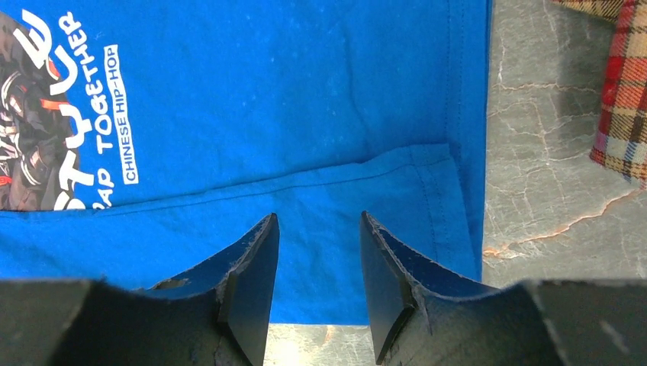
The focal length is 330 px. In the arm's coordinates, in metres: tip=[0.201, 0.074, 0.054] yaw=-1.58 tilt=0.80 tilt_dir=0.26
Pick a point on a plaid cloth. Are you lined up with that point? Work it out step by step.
Plaid cloth: at (619, 152)
Spot straight below the gripper: (339, 204)
Gap right in the image ≈ 0.115 m
Gap up in the image ≈ 0.032 m
Image right, in the arm's axes = (cos(yaw), sin(yaw)) = (cos(-1.58), sin(-1.58)) = (-0.009, -1.000)
Image up, in the arm's axes = (-sin(yaw), cos(yaw)) = (1.000, -0.009)
Move = gap right · image right + gap up · image up = 0.115 · (-0.009, -1.000) + 0.032 · (1.000, -0.009) = (0.031, -0.115) m
New position = tip + move = (0.201, 0.074) + (0.031, -0.115) = (0.232, -0.041) m
Length of the move = √(0.031² + (-0.115)²) = 0.119 m
Lined up (within 0.02 m)? 0.119 ≥ 0.02, so no
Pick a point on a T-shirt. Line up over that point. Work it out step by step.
T-shirt: at (203, 114)
Spot straight below the gripper: (339, 204)
Gap right in the image ≈ -0.087 m
Gap up in the image ≈ 0.053 m
Image right, in the arm's axes = (cos(yaw), sin(yaw)) = (cos(-1.58), sin(-1.58)) = (-0.009, -1.000)
Image up, in the arm's axes = (-sin(yaw), cos(yaw)) = (1.000, -0.009)
Move = gap right · image right + gap up · image up = -0.087 · (-0.009, -1.000) + 0.053 · (1.000, -0.009) = (0.054, 0.087) m
New position = tip + move = (0.201, 0.074) + (0.054, 0.087) = (0.255, 0.161) m
Length of the move = √(0.054² + 0.087²) = 0.102 m
Lined up before moving (within 0.02 m)? 0.102 ≥ 0.02, so no
